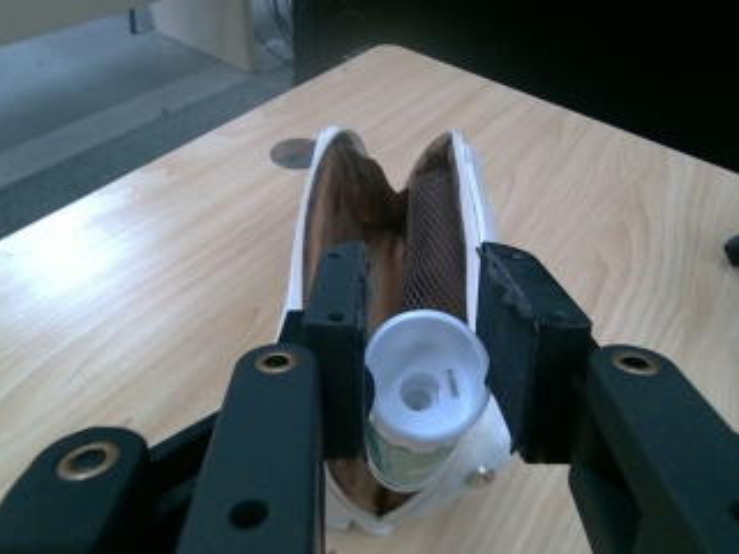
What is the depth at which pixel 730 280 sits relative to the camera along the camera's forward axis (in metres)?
0.371

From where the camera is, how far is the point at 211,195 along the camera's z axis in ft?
1.327

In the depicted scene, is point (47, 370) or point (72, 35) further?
point (72, 35)

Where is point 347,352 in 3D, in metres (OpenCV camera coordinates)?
(-0.003, 0.012, 0.078)

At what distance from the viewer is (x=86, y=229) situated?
37.1cm

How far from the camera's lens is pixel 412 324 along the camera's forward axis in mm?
99

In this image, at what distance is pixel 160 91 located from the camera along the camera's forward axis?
1.727 metres

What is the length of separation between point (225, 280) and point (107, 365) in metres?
0.090

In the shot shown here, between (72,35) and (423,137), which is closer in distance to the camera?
(423,137)

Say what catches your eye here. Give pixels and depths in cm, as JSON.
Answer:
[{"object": "small bottle", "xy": [428, 393], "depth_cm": 10.0}]

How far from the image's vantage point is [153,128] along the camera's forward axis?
1.573m

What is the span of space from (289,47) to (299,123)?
5.659ft

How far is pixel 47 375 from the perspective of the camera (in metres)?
0.289

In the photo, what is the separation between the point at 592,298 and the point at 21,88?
1.997 metres

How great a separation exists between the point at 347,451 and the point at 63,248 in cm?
35.1

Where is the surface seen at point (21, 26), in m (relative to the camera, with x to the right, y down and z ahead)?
(-0.867, -0.626, 1.250)

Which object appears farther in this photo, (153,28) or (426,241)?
(153,28)

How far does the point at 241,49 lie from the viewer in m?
1.853
